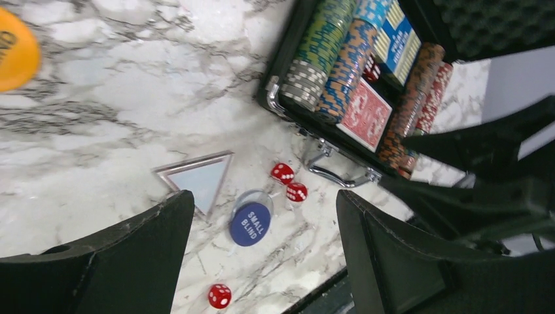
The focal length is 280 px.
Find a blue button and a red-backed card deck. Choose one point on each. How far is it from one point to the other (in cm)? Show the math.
Blue button: pixel (249, 227), depth ≈ 29.3 cm
Red-backed card deck: pixel (363, 123), depth ≈ 34.6 cm
Offset across the image ≈ 17.5 cm
Depth offset = 34.6 - 29.3 = 5.3 cm
Straight-line distance = √(offset across the image² + depth offset²) = √(17.5² + 5.3²) = 18.3 cm
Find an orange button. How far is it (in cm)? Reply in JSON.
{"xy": [19, 52], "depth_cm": 16.3}
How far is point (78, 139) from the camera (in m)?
0.19
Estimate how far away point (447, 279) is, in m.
0.06
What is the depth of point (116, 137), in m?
0.21
